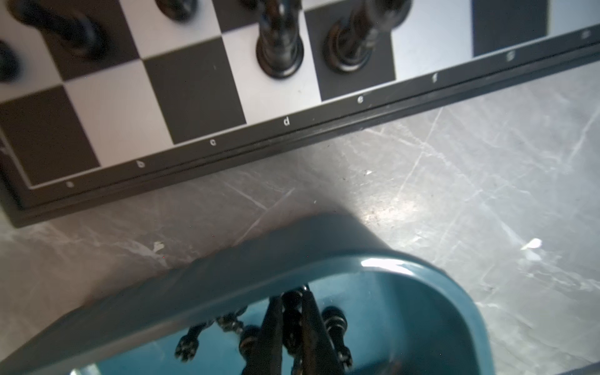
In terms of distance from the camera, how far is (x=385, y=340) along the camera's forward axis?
0.151 m

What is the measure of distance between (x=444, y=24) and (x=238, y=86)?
0.094m

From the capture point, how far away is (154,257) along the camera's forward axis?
132mm

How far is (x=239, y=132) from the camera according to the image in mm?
98

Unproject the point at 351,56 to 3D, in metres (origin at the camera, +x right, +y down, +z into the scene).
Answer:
(0.023, -0.046, 0.082)

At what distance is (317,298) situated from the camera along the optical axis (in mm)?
141

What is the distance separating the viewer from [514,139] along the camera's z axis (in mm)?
126

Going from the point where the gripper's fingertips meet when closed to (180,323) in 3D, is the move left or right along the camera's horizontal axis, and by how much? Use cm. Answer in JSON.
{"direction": "left", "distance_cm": 3.3}

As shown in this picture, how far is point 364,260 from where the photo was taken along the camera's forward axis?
0.208ft

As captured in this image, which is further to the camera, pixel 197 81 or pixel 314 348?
pixel 197 81

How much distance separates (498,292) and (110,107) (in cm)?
25.8

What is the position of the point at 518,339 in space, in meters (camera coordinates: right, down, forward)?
(0.173, 0.111, 0.161)

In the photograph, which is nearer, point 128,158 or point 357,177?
point 128,158

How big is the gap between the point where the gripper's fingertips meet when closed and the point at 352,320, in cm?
7.7

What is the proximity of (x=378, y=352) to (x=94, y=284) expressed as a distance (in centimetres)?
19.8

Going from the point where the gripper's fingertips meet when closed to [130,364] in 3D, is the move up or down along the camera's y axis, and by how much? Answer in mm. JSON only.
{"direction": "down", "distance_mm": 66}

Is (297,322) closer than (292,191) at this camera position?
Yes

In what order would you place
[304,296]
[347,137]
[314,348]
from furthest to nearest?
[347,137] → [304,296] → [314,348]

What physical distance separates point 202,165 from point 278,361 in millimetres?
79

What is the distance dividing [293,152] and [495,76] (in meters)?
0.101

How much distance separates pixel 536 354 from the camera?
0.165 m

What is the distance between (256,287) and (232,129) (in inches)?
2.58

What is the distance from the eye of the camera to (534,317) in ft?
0.515

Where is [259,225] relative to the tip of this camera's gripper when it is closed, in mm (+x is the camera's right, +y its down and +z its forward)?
(-20, -27, 37)

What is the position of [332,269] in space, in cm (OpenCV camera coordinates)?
(1.2, 2.4, 6.3)

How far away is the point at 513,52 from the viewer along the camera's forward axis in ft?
0.316

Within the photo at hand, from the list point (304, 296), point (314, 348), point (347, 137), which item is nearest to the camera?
point (314, 348)
